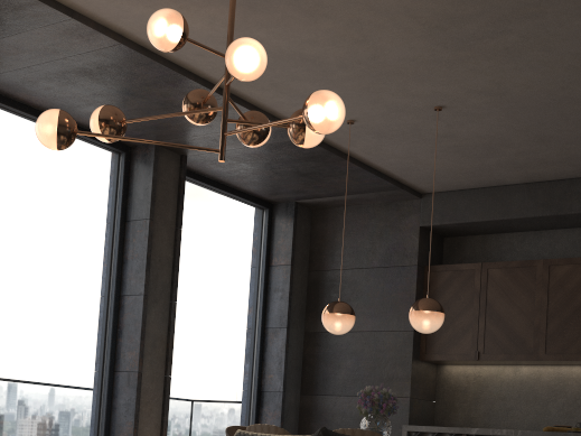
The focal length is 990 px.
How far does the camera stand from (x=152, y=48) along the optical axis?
247 inches

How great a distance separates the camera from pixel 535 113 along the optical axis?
6869 millimetres

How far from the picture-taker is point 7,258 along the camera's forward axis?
23.1 ft

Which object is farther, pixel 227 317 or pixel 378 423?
pixel 227 317

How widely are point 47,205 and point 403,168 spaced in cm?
290

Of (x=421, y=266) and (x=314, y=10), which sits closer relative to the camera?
(x=314, y=10)

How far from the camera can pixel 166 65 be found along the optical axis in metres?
6.40

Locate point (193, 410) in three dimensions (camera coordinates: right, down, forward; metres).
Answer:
(-0.85, 1.66, 8.48)

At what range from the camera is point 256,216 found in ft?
31.0

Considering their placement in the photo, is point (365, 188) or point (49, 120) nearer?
point (49, 120)

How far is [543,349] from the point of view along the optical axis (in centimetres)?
820

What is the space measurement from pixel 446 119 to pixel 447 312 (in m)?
2.29

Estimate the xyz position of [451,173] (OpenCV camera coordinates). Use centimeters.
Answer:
(135, -37, 838)

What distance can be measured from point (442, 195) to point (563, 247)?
1157 millimetres

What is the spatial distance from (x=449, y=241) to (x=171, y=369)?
3.02 metres

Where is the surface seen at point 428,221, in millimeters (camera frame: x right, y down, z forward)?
(1238, 34, 8970)

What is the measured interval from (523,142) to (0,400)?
4224 mm

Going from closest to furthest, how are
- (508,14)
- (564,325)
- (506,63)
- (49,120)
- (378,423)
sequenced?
(49,120) < (508,14) < (506,63) < (378,423) < (564,325)

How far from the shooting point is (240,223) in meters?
9.25

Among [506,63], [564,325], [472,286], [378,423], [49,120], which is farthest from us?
[472,286]

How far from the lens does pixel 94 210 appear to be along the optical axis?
778 cm

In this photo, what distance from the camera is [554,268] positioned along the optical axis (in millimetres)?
8322

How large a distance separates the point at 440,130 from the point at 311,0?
2178mm
